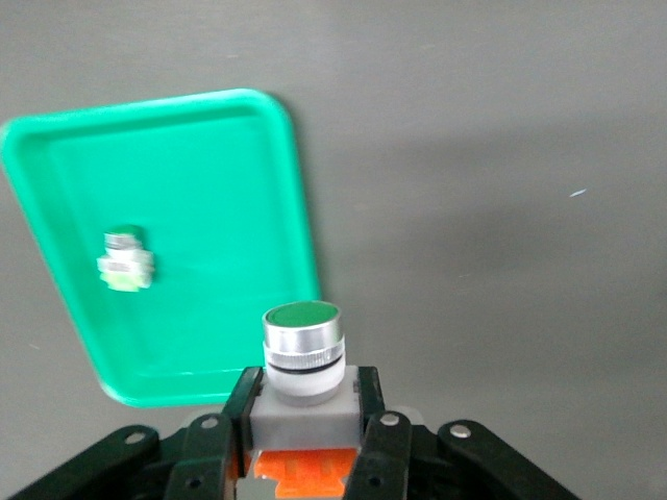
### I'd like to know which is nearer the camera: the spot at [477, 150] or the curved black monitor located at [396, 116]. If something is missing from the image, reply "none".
none

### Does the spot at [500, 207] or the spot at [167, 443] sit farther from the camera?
spot at [500, 207]

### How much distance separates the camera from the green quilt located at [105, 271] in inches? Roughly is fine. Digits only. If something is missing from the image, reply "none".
none

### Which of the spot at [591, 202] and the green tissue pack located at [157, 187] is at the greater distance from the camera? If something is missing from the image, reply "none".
none

